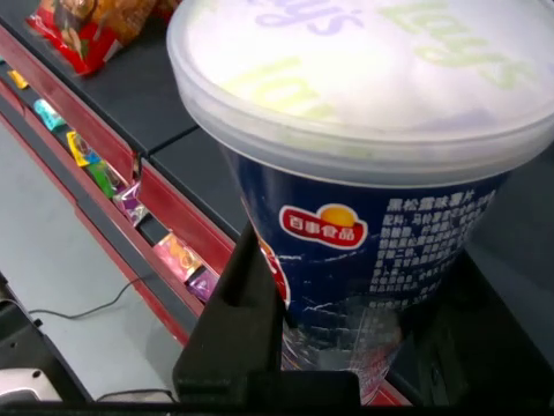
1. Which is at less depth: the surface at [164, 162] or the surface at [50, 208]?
surface at [164, 162]
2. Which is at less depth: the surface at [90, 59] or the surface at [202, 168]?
surface at [202, 168]
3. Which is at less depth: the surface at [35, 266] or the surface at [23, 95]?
surface at [23, 95]
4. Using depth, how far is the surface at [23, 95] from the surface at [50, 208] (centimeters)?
48.3
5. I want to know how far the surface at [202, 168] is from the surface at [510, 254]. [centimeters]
28.1
